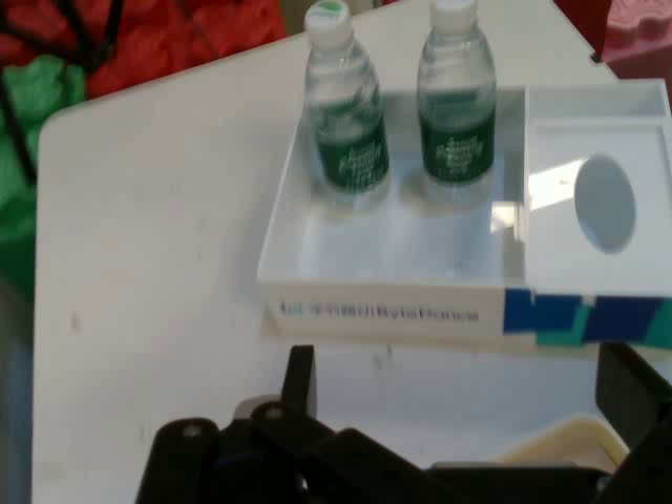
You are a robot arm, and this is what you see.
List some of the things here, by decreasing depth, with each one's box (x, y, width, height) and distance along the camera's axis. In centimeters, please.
- clear plastic water bottle: [304, 0, 84, 208], 48.4 cm
- clear plastic water bottle: [418, 0, 78, 206], 45.8 cm
- white storage box: [258, 81, 414, 264], 44.3 cm
- beige tray: [496, 416, 132, 56], 43.2 cm

